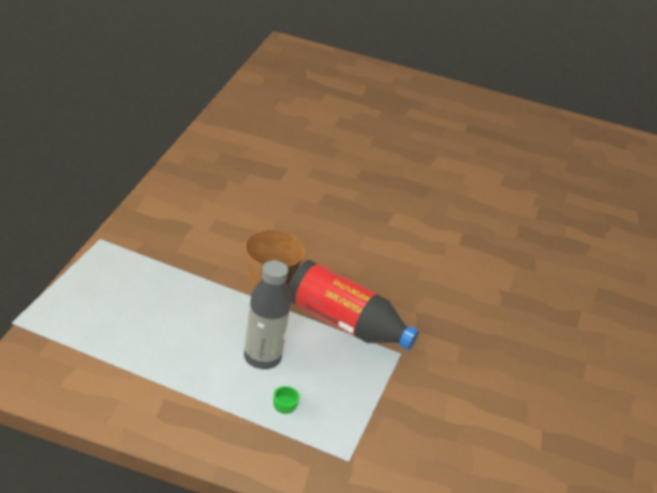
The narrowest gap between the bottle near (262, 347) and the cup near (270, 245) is 3 inches.
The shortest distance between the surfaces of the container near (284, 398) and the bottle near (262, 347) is 2 inches.
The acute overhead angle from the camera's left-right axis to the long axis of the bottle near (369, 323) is 32°.
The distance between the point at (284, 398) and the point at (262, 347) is 3 inches.
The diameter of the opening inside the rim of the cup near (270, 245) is 3 inches.
